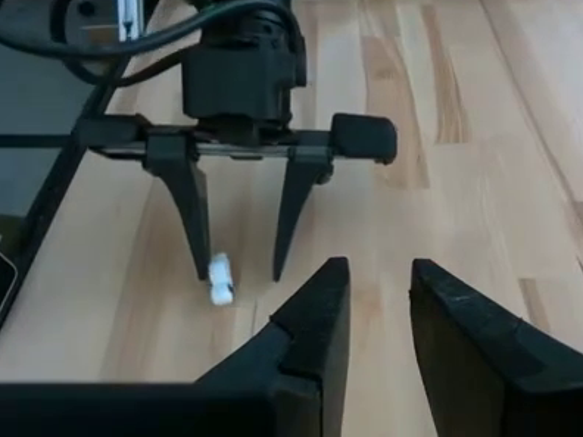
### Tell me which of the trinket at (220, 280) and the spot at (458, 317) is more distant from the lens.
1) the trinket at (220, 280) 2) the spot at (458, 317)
1) the trinket at (220, 280)

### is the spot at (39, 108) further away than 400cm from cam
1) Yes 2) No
2) No

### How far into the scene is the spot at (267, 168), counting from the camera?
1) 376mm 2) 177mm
1) 376mm

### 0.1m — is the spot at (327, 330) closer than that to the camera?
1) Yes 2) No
1) Yes

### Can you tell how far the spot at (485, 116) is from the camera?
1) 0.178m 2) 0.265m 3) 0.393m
3) 0.393m

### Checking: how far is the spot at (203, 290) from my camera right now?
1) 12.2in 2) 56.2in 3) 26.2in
1) 12.2in

